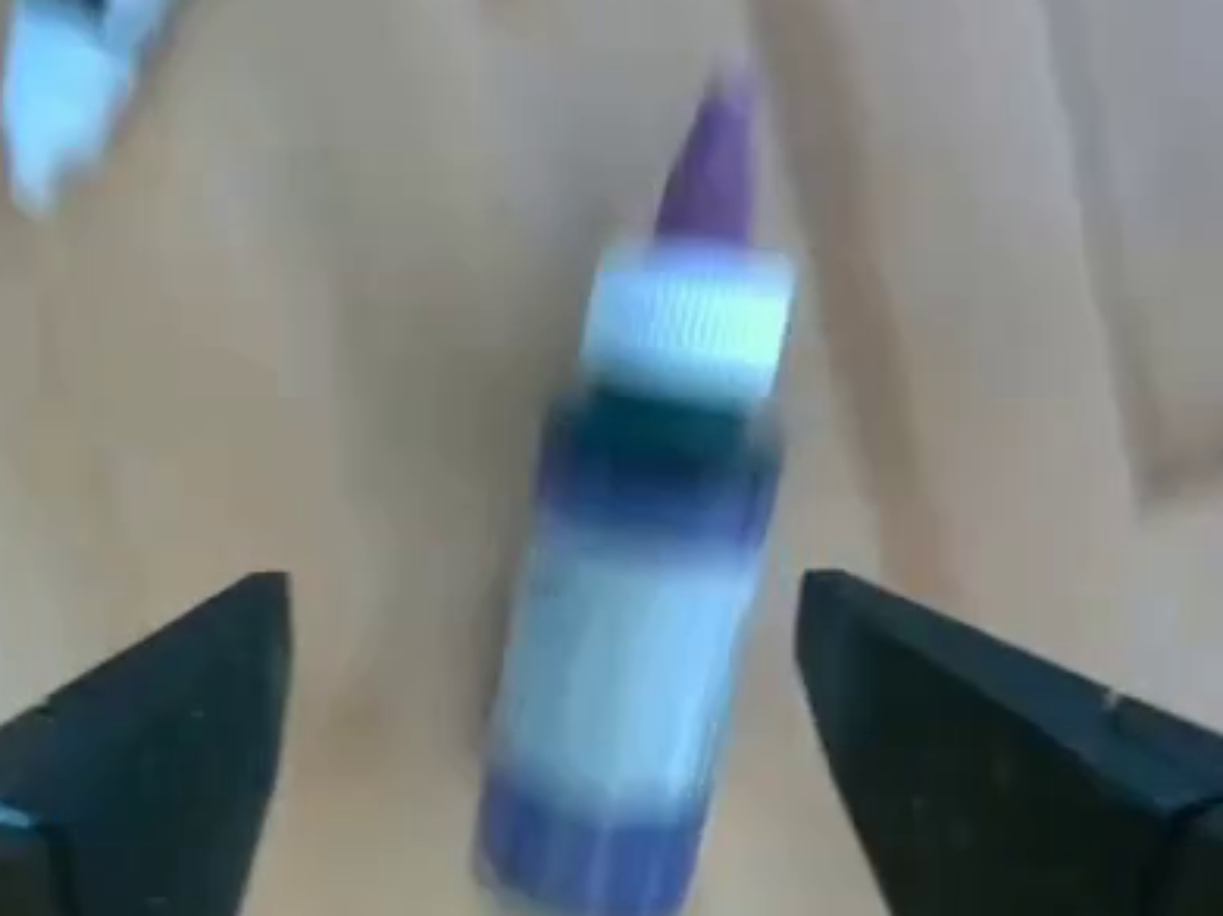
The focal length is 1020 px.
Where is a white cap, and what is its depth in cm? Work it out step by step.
Location: (689, 326)
Opposite edges: (590, 304), (785, 334)
Size in the image = √((785 - 590)² + (334 - 304)²) = 197 px
Actual size ≈ 2.6 cm
Depth = focal length × actual size / size in the image = 1020 × 2.6 / 197 = 13.5 cm
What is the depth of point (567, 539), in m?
0.138
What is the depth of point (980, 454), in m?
0.163
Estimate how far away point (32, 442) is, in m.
0.165
